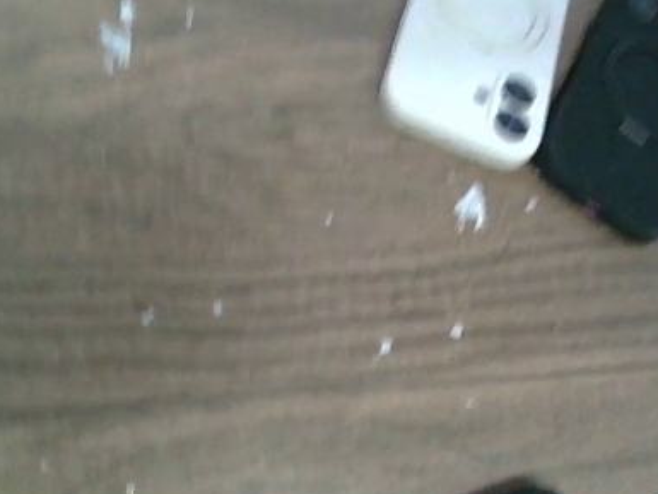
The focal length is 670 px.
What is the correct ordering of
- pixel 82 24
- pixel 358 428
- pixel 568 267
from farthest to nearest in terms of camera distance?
pixel 568 267 > pixel 82 24 > pixel 358 428

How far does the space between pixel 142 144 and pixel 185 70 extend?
0.04m

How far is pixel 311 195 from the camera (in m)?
0.28

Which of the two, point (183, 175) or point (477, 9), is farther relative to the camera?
point (477, 9)

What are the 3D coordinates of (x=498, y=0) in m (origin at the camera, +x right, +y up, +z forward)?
(0.080, 0.115, 0.325)

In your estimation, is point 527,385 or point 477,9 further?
point 477,9

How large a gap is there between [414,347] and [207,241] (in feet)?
0.31

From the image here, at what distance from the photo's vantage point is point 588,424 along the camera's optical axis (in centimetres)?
28.4

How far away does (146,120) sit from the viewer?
0.27 metres

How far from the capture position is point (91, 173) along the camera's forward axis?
0.26 metres

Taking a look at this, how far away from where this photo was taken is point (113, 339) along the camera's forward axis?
0.24 meters

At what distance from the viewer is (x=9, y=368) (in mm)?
230

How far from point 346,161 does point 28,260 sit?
13.3 cm

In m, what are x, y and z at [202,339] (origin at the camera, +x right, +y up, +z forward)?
(-0.048, -0.035, 0.251)

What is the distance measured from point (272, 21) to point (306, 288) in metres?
0.12

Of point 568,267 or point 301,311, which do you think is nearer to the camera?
point 301,311

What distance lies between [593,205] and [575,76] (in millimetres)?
65

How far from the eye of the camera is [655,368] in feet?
0.99

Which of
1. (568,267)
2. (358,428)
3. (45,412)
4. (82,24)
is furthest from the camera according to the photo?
(568,267)

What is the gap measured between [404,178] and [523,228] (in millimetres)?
60

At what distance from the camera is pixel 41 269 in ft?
0.80

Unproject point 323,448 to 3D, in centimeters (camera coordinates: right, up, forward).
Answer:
(-0.2, -7.7, 25.1)

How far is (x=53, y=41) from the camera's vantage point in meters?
0.27
